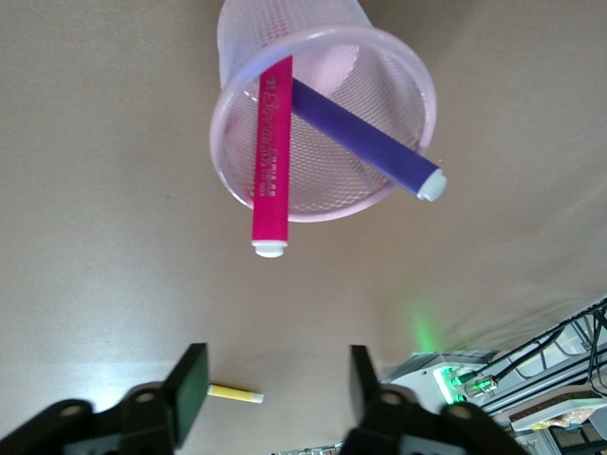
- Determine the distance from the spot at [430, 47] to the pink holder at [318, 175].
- roughly 122 mm
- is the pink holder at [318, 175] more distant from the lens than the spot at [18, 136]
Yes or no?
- no
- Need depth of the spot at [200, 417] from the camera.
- roughly 718 mm
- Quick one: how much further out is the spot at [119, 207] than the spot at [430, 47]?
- roughly 51 mm
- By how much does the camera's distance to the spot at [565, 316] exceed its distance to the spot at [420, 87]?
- roughly 555 mm
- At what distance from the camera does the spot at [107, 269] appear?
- roughly 327 mm
